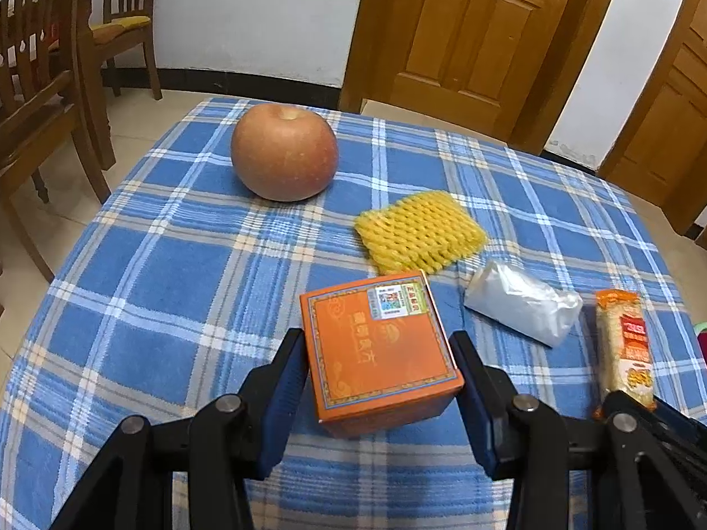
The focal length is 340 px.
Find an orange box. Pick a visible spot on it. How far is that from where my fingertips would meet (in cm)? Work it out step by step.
Where the fingertips would meet: at (381, 339), depth ≈ 13.1 cm
Orange box: at (381, 349), depth ≈ 10.4 cm
Ahead = object depth − fingertip depth = 10.4 − 13.1 = -2.7 cm
Right of the fingertips ≈ 0.0 cm
Down from the fingertips ≈ -0.4 cm
Total distance = √(ahead² + right² + down²) = √((-2.7)² + 0.0² + (-0.4)²) = 2.7 cm
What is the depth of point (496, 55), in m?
1.388
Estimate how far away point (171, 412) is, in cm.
12.8
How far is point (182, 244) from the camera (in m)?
0.194
